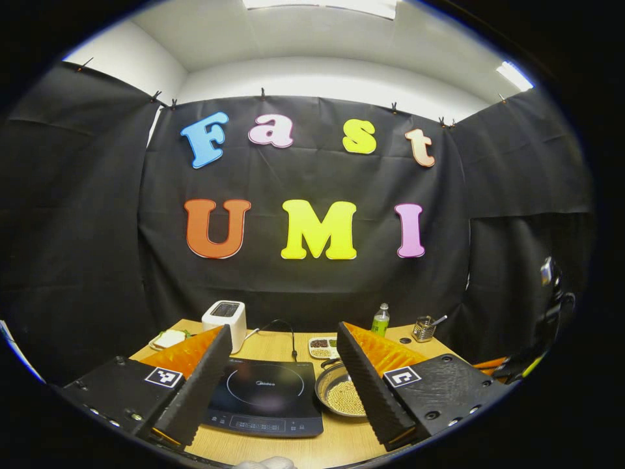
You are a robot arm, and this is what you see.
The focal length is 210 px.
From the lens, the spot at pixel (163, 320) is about 75.0 centimetres away.
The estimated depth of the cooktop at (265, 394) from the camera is 33.7 centimetres.
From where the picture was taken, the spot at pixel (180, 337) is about 52.2 centimetres away.
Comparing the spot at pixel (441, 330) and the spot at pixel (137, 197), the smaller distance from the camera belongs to the spot at pixel (137, 197).
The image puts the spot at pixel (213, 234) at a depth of 83.0 centimetres.
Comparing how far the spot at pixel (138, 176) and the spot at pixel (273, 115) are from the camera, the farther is the spot at pixel (273, 115).
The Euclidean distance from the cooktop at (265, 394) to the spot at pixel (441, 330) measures 95.3 centimetres.
